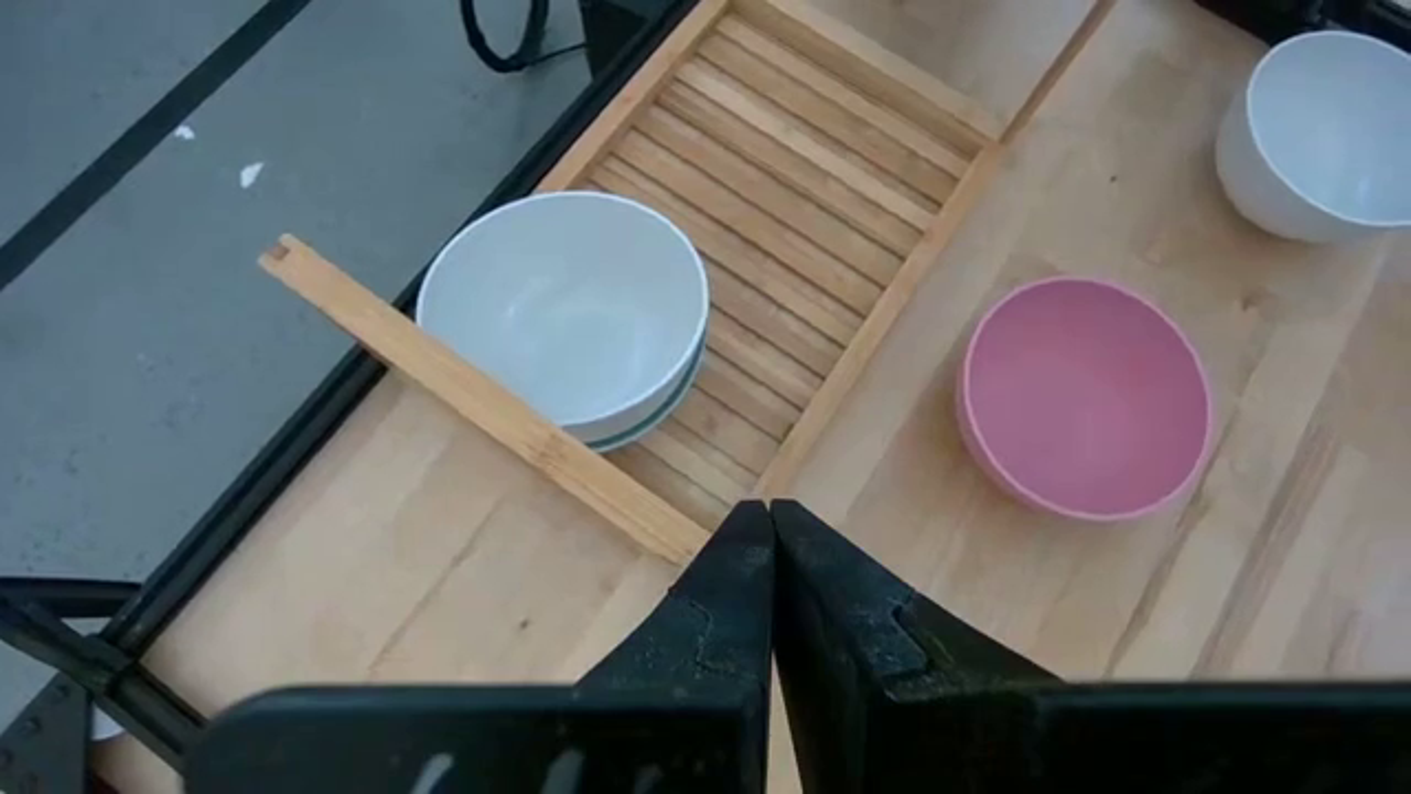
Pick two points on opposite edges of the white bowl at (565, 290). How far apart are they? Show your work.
Physical size ≈ 14.4 cm
Edges: (474, 223), (687, 377)
Size in the image = √((687 − 474)² + (377 − 223)²) = 263 px
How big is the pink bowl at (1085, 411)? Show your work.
Physical size ≈ 14.4 cm
Edges: (1058, 512), (1115, 287)
Size in the image = √((1115 − 1058)² + (512 − 287)²) = 232 px
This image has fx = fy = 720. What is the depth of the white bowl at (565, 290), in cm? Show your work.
Depth = focal length × physical size ÷ size in the image = 720 × 14.4 ÷ 263 = 39.4 cm
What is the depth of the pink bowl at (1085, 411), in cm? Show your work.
Depth = focal length × physical size ÷ size in the image = 720 × 14.4 ÷ 232 = 44.7 cm
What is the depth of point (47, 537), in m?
1.246
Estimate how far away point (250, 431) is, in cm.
130.9
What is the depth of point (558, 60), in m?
1.514
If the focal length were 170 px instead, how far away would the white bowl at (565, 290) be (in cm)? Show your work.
Depth = focal length × physical size ÷ size in the image = 170 × 14.4 ÷ 263 = 9.3 cm
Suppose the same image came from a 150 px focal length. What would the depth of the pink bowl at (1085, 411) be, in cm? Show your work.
Depth = focal length × physical size ÷ size in the image = 150 × 14.4 ÷ 232 = 9.3 cm
